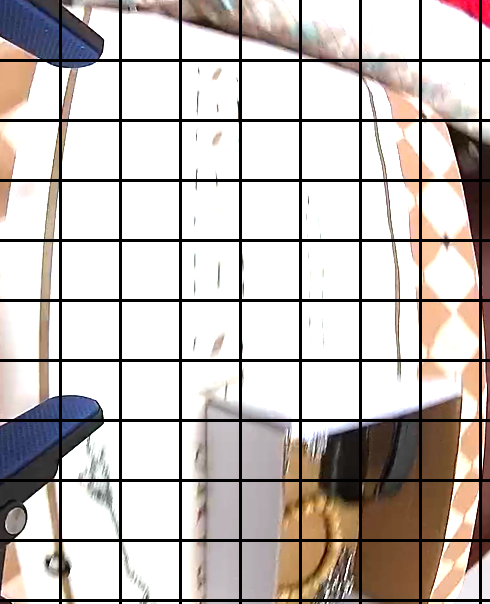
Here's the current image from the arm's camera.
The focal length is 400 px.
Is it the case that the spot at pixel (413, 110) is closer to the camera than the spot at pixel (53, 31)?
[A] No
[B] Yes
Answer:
A
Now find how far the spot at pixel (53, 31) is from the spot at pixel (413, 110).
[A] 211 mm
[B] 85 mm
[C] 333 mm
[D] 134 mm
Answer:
C
